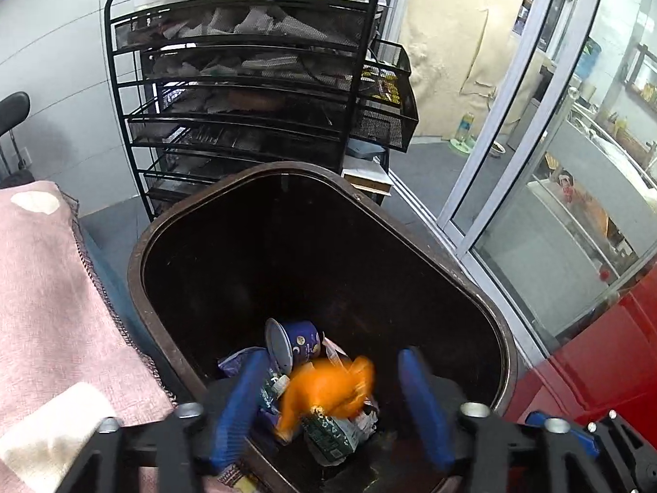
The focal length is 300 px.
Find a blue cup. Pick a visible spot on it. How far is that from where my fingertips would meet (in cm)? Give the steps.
Where the fingertips would meet: at (333, 354), depth ≈ 13.1 cm
Blue cup: at (293, 344), depth ≈ 40.3 cm
Ahead = object depth - fingertip depth = 40.3 - 13.1 = 27.2 cm
Right of the fingertips ≈ -5.6 cm
Down from the fingertips ≈ 5.9 cm
Straight-line distance = sqrt(ahead^2 + right^2 + down^2) = sqrt(27.2^2 + (-5.6)^2 + 5.9^2) = 28.4 cm
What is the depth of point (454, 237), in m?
1.128
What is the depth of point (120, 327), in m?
0.163
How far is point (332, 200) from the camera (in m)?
0.277
